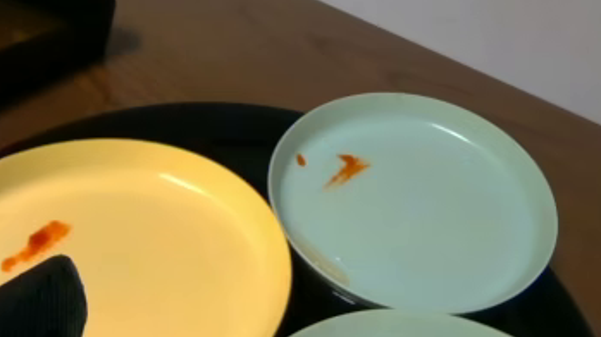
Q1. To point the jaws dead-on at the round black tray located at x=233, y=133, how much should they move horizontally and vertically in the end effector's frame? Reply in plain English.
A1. The gripper should go 8.2 cm to the left and 12.7 cm down.

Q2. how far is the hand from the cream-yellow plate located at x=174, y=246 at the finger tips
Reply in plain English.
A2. Estimated at 23.9 cm.

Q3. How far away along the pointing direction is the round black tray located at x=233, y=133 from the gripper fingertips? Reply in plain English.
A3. I'd say 28.2 cm.

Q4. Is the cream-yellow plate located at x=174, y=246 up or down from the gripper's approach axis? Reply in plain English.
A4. It's down in the gripper's frame.

